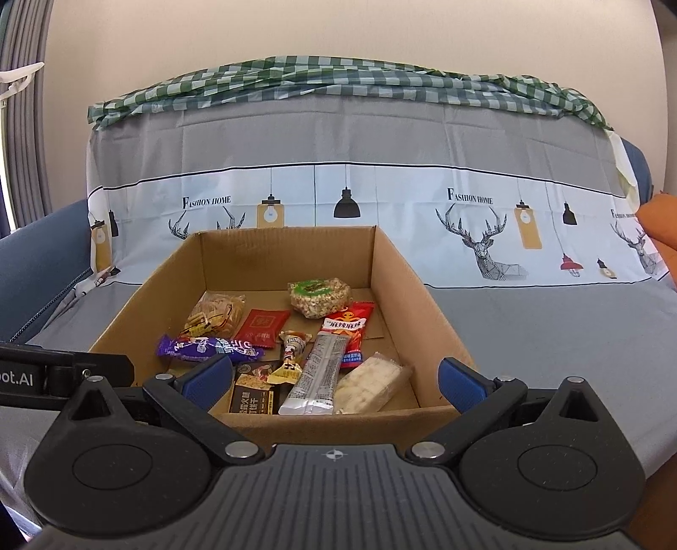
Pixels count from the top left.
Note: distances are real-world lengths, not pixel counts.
From the spot at 288,341 to the spot at 201,91 it is 63.0 cm.
Of the spot at 201,91 and the spot at 307,312, the camera is farther from the spot at 201,91.
Relative to the camera, the spot at 205,111 sits at a depth of 62.3 cm.
Of the spot at 503,362 and the spot at 160,97, the one in front from the camera's view is the spot at 503,362.
Looking through the camera, the spot at 124,227 is about 65.1 cm away.
The range from the camera to the spot at 288,341 is 34.2 cm.
